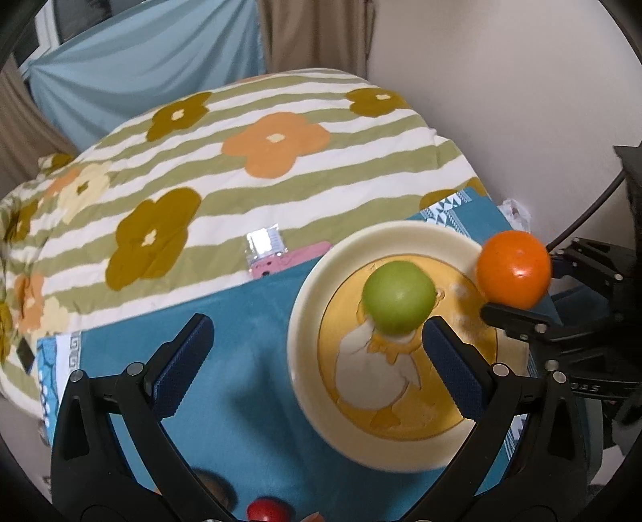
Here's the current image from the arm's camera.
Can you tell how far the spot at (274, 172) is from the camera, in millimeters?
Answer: 552mm
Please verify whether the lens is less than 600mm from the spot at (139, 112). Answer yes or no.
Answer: No
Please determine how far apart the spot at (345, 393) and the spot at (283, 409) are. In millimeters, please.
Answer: 48mm
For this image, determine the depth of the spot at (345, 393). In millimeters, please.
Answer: 156mm
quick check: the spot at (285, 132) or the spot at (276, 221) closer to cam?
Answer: The spot at (276, 221)
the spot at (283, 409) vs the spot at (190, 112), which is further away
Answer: The spot at (190, 112)
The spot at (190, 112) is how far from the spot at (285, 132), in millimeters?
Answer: 411mm
